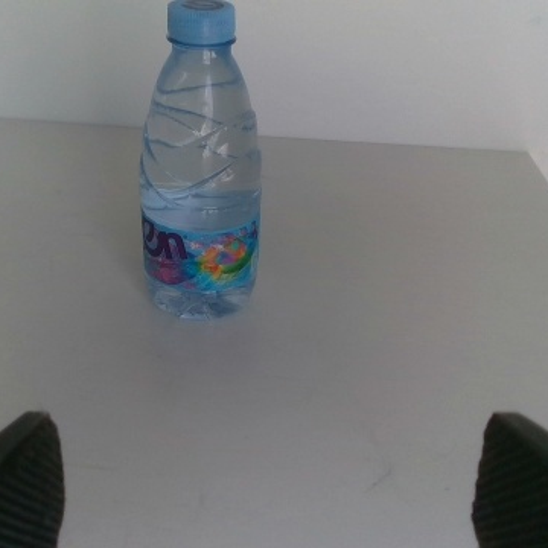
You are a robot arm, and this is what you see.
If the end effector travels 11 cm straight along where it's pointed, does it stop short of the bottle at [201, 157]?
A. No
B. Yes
B. Yes
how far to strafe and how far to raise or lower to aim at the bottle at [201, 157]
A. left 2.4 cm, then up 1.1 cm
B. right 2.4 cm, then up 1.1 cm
A. left 2.4 cm, then up 1.1 cm
